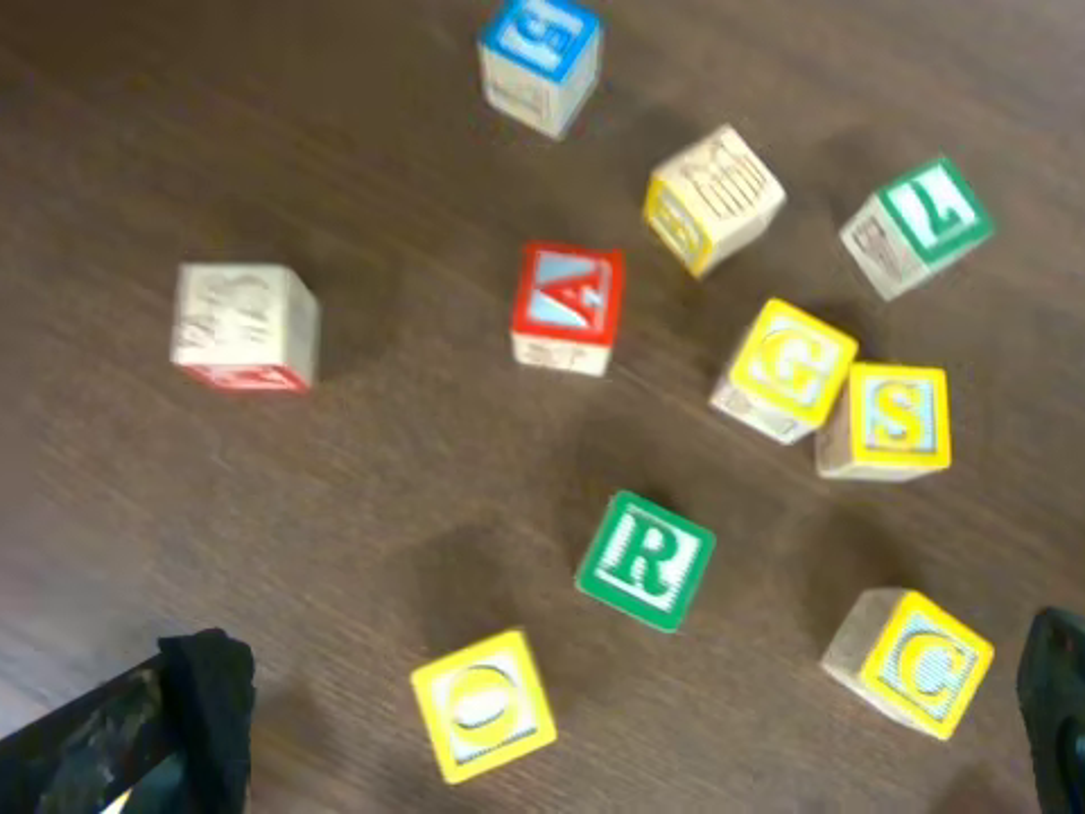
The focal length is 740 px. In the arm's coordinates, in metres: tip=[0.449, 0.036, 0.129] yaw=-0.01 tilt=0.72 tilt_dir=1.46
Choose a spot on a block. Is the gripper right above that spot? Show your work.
Block: pixel (480, 688)
Where the gripper would land: (572, 630)
Gap right in the image ≈ -0.025 m
Gap up in the image ≈ -0.013 m
Image right, in the arm's axes = (cos(yaw), sin(yaw)) = (cos(-0.01), sin(-0.01)) = (1.000, -0.010)
Image up, in the arm's axes = (-sin(yaw), cos(yaw)) = (0.010, 1.000)
Move = gap right × image right + gap up × image up = -0.025 × (1.000, -0.010) + (-0.013) × (0.010, 1.000) = (-0.025, -0.013) m
New position = tip + move = (0.449, 0.036) + (-0.025, -0.013) = (0.424, 0.023) m
Distance to move = √((-0.025)² + (-0.013)²) = 0.028 m
Lined up (within 0.02 m)? 0.028 ≥ 0.02, so no
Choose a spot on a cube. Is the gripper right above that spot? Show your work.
Cube: pixel (715, 193)
Where the gripper would land: (572, 630)
Gap right in the image ≈ 0.042 m
Gap up in the image ≈ 0.133 m
Image right, in the arm's axes = (cos(yaw), sin(yaw)) = (cos(-0.01), sin(-0.01)) = (1.000, -0.010)
Image up, in the arm's axes = (-sin(yaw), cos(yaw)) = (0.010, 1.000)
Move = gap right × image right + gap up × image up = 0.042 × (1.000, -0.010) + 0.133 × (0.010, 1.000) = (0.043, 0.133) m
New position = tip + move = (0.449, 0.036) + (0.043, 0.133) = (0.492, 0.169) m
Distance to move = √(0.043² + 0.133²) = 0.140 m
Lined up (within 0.02 m)? 0.140 ≥ 0.02, so no
